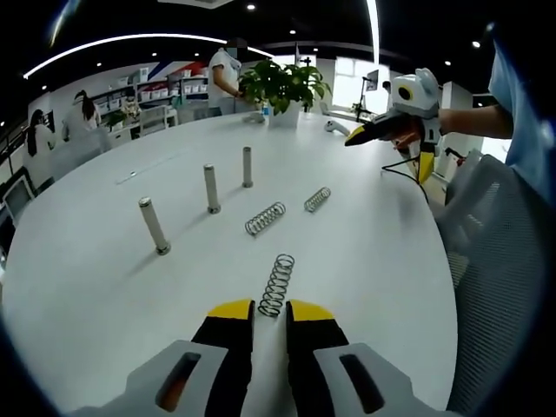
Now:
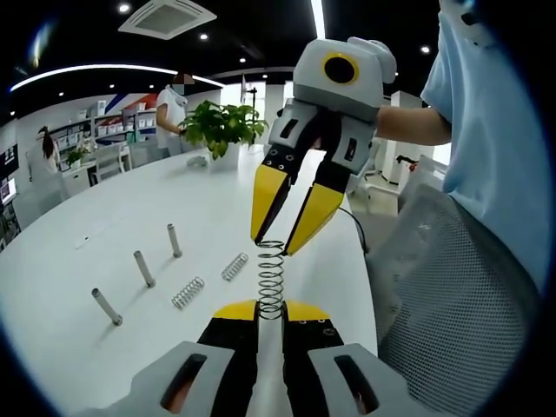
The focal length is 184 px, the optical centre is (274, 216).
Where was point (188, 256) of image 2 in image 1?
[260, 188]
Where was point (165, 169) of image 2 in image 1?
[219, 124]
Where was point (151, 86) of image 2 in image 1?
[196, 54]
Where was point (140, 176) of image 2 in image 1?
[192, 128]
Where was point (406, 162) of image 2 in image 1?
[454, 156]
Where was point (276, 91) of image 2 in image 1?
[327, 65]
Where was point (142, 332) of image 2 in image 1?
[196, 261]
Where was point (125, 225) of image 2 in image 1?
[180, 162]
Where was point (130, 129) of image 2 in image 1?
[176, 93]
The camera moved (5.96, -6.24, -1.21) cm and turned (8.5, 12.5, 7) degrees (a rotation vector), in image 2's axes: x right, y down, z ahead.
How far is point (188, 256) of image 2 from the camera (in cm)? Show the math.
Same point in image 1: (260, 188)
Lens distortion: too large to triangulate
Estimated depth: about 27.7 cm
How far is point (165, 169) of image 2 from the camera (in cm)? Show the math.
Same point in image 1: (219, 124)
Lens distortion: too large to triangulate
Estimated depth: about 83.8 cm
